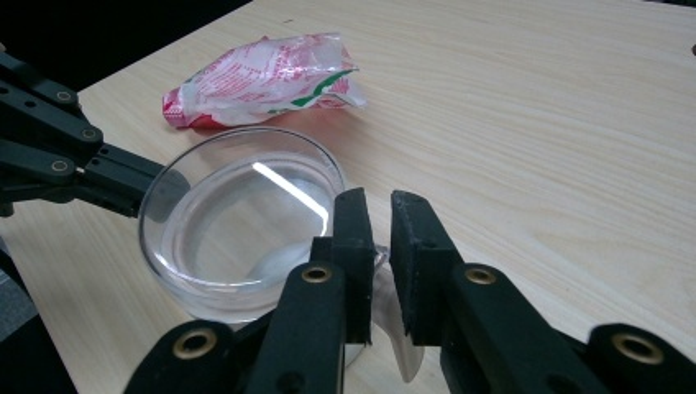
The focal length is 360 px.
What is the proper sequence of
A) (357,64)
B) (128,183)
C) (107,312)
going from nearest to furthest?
(128,183) → (107,312) → (357,64)

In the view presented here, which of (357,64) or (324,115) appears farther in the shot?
(357,64)

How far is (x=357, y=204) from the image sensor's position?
96 mm

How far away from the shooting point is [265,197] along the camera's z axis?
0.154m

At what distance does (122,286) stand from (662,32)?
520 mm

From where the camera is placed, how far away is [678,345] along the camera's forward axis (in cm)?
17.5

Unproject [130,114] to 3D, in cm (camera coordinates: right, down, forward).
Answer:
(-23.0, -8.9, 37.6)

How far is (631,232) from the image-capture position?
21.6cm

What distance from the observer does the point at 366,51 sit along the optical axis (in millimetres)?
393

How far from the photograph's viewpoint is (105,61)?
0.570 meters

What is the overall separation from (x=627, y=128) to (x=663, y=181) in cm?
5.4

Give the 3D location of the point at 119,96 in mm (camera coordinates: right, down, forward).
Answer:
(-261, -117, 405)

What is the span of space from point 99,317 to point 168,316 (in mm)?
48

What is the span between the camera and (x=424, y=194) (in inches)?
10.02

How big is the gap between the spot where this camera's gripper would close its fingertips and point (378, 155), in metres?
0.180

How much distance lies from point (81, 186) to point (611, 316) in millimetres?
267

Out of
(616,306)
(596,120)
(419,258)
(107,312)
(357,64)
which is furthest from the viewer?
(357,64)

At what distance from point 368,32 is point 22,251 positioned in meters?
0.395

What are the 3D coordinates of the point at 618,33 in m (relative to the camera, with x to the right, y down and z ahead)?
(0.271, -0.164, 0.353)

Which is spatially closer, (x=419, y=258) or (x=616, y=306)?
(x=419, y=258)

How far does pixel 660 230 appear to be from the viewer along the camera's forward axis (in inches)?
8.42

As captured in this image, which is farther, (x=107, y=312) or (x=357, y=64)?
(x=357, y=64)

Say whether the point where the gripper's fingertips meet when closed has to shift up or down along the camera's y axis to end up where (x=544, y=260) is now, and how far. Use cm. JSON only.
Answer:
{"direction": "down", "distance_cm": 2.9}

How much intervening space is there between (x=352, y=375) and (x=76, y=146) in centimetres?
16.9

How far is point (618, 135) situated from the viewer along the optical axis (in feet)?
0.876

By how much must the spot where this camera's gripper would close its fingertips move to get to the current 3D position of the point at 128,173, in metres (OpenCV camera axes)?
(-0.109, -0.020, 0.050)

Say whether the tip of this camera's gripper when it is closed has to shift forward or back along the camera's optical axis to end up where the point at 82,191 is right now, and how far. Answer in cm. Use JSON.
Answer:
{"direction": "forward", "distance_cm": 4.2}
